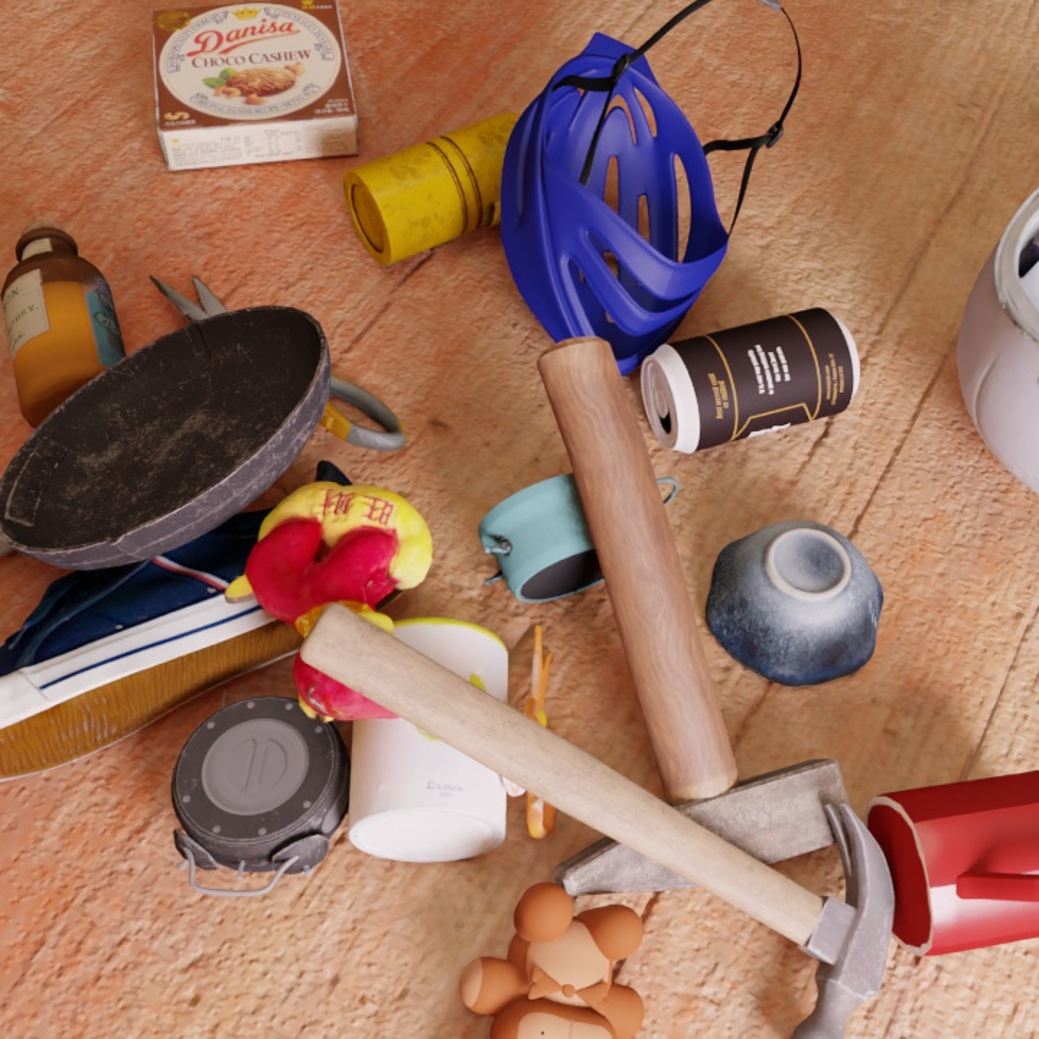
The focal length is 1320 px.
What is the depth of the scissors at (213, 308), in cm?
85.9
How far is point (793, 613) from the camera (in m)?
0.76
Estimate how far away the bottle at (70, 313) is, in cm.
85.2
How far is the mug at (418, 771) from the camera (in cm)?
69.8
